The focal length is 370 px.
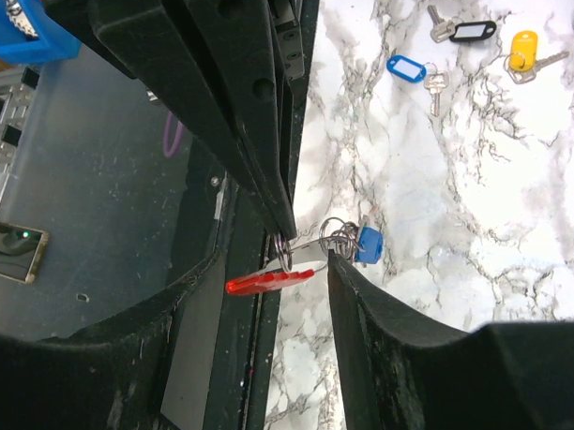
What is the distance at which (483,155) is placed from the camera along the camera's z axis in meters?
0.356

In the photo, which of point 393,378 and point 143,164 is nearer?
point 393,378

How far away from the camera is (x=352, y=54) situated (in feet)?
1.457

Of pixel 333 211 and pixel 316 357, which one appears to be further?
pixel 333 211

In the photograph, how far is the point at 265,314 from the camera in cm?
40.2

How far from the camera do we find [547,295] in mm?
307

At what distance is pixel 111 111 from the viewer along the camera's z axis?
0.578 m

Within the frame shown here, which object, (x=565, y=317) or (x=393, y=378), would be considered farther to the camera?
(x=565, y=317)

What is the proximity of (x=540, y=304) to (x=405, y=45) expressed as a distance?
0.305 m

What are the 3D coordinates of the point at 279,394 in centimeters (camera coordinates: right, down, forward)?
(-0.7, 18.0, 36.8)

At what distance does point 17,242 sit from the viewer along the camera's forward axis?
562 millimetres

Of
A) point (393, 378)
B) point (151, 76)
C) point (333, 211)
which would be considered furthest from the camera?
point (333, 211)

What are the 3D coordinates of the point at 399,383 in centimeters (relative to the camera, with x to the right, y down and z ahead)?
(1.7, 2.6, 5.7)

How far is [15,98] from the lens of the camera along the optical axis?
68.3cm

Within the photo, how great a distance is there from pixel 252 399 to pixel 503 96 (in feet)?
1.316

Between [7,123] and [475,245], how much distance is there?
0.760 m

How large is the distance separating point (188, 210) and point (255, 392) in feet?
0.749

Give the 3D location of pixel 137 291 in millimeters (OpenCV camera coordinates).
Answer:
(-189, 97, 465)

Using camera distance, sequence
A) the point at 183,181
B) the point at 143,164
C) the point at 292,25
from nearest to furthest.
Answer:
1. the point at 292,25
2. the point at 183,181
3. the point at 143,164

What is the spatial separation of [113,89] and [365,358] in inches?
24.89

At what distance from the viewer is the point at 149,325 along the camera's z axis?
79 mm

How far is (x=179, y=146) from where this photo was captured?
50.4cm

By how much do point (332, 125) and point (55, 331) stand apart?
45.7 cm
